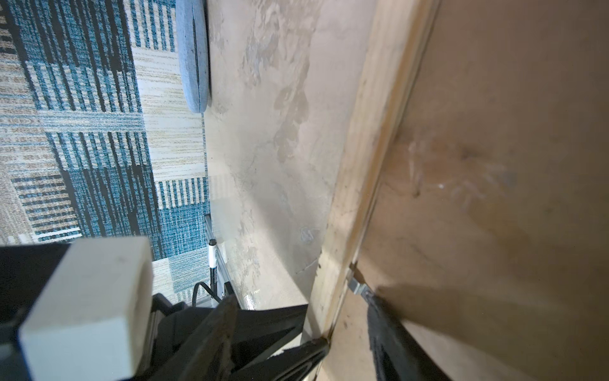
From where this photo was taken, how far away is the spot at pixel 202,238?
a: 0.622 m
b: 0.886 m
a
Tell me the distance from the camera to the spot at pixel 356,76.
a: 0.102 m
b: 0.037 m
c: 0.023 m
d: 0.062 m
a
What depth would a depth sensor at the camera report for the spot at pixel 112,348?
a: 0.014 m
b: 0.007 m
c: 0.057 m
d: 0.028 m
c
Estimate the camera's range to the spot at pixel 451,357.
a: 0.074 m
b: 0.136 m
a
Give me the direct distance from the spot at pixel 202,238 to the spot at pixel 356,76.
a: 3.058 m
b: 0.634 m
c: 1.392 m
b
